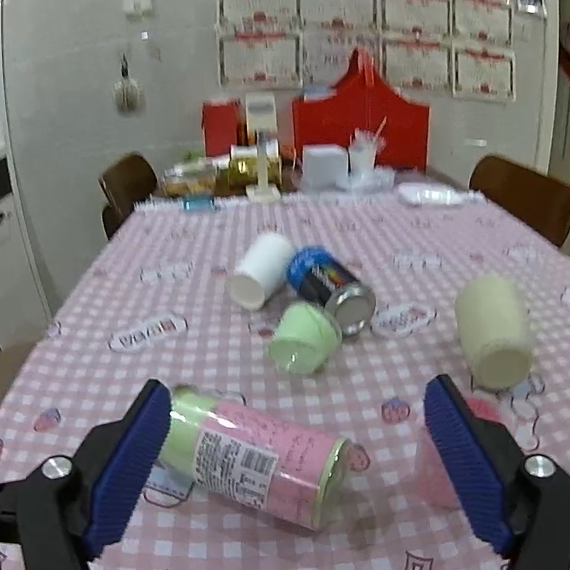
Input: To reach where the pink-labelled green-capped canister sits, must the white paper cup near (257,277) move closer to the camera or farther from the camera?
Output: closer
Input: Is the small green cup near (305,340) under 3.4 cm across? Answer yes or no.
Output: No
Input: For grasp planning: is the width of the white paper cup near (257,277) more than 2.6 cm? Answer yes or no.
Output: Yes
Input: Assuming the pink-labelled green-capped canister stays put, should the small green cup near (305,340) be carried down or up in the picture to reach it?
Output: down
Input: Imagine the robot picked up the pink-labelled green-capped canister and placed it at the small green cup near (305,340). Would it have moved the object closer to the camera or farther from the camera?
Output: farther
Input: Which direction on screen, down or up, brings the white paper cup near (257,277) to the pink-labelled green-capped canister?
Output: down
